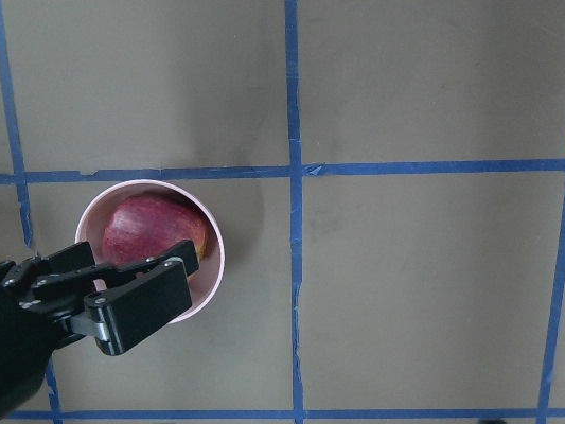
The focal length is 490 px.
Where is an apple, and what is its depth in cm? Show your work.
Position in the image: (149, 222)
Edges: (103, 231), (206, 224)
Size in pixels = sqrt((206 - 103)^2 + (231 - 224)^2) = 103 px
Physical size ≈ 8.0 cm
Depth = focal length * physical size / size in pixels = 490 * 8.0 / 103 = 38.1 cm
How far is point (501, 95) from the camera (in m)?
0.402
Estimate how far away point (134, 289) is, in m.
0.259
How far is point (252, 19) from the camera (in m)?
0.394
